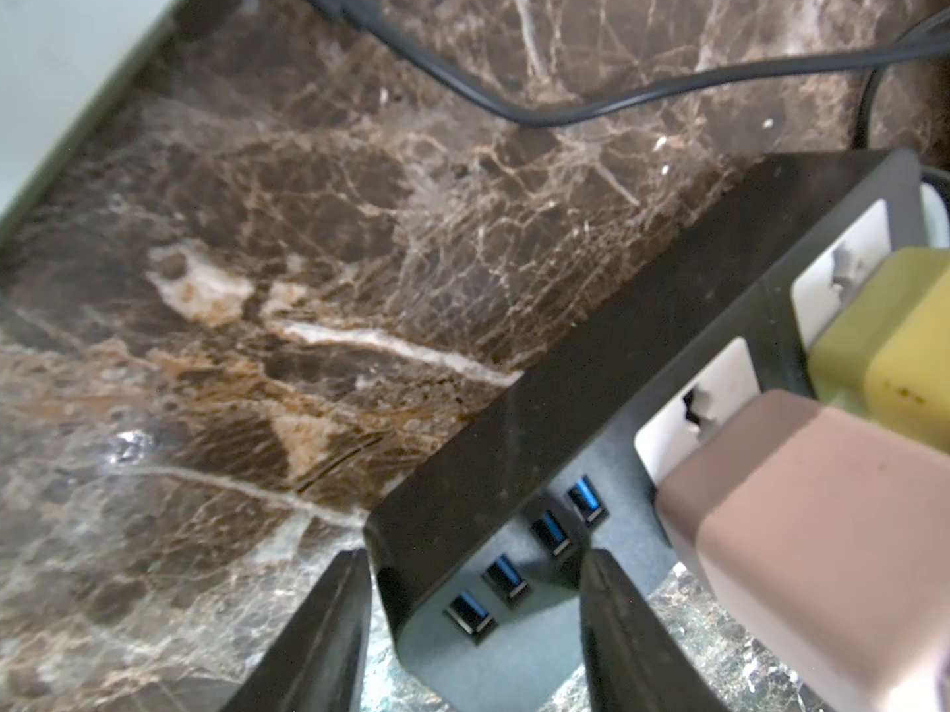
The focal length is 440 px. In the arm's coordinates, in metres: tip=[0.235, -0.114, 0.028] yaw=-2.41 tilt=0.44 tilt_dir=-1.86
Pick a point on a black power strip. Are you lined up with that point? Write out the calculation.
Black power strip: at (535, 486)
Going straight down, the gripper lands at: (470, 572)
Offset right in the picture ≈ 0.011 m
Offset up in the picture ≈ 0.021 m
Picture right, in the arm's axes = (cos(yaw), sin(yaw)) = (cos(-2.41), sin(-2.41)) = (-0.744, -0.668)
Picture up, in the arm's axes = (-sin(yaw), cos(yaw)) = (0.668, -0.744)
Move = offset right × picture right + offset up × picture up = 0.011 × (-0.744, -0.668) + 0.021 × (0.668, -0.744) = (0.006, -0.023) m
New position = tip + move = (0.235, -0.114) + (0.006, -0.023) = (0.241, -0.137) m
Distance to move = √(0.006² + (-0.023)²) = 0.024 m
Lined up (within 0.02 m)? 0.024 ≥ 0.02, so no
